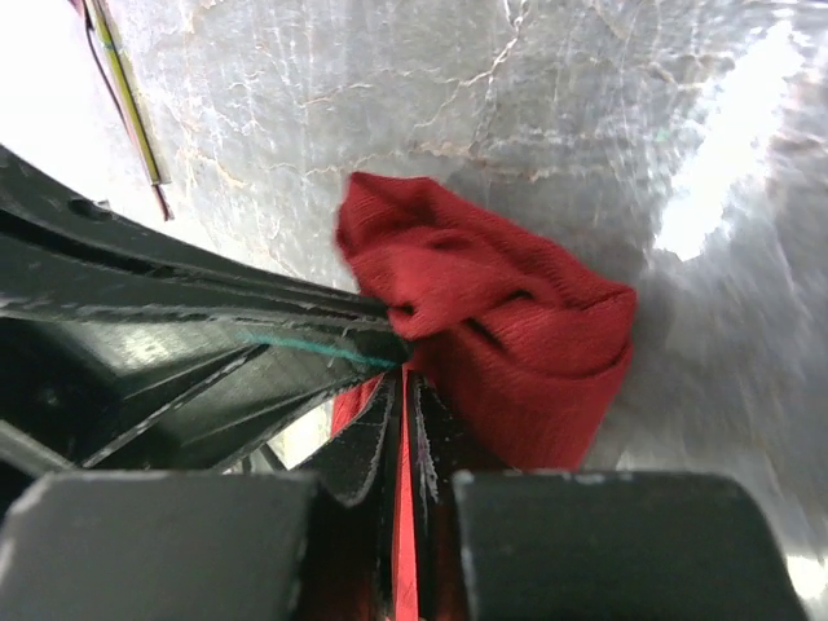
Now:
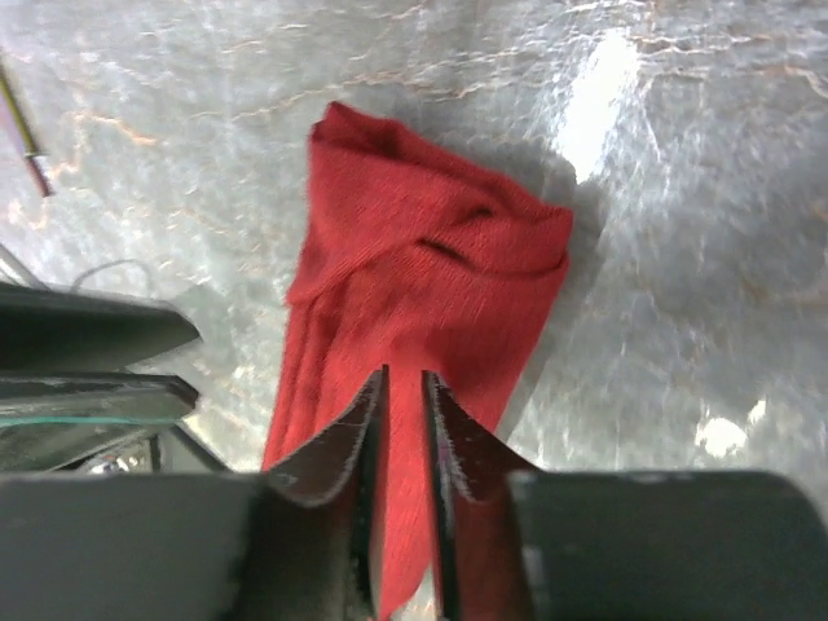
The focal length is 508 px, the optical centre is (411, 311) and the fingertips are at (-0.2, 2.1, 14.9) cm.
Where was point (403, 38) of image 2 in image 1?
[470, 107]
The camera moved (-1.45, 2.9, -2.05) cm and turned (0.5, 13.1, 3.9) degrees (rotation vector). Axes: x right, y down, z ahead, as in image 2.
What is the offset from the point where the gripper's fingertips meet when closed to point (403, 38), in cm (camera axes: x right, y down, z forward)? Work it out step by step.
In image 1: (470, 107)
Lens distortion: small
With the camera's turn undone = (470, 107) rotated by (-0.5, -13.1, -3.9) degrees = (340, 112)
Parallax in y = 112 − 38 = 74 px
Pixels from centre = 112 − 311 = -199 px
Depth = (focal length × move down − pixels from centre × move ahead) ÷ parallax = (508 × 2.9 − (-199) × (-2.05)) ÷ 74 = (1473.2 − 407.95) ÷ 74 = 1065.25 ÷ 74 = 14.4 cm
Right of the camera = (x − centre x) × depth ÷ focal length = (403 − 411) × 14.4 ÷ 508 = -0.2 cm
Down from the camera = (y − centre y) × depth ÷ focal length = (38 − 311) × 14.4 ÷ 508 = -7.7 cm
From the fingertips = (right, down, depth) − fingertips = (-0.2, -7.7, 14.4) − (-0.2, 2.1, 14.9) = (0.0, -9.8, -0.5) cm
If I closed now, would that point be between the fingertips? no
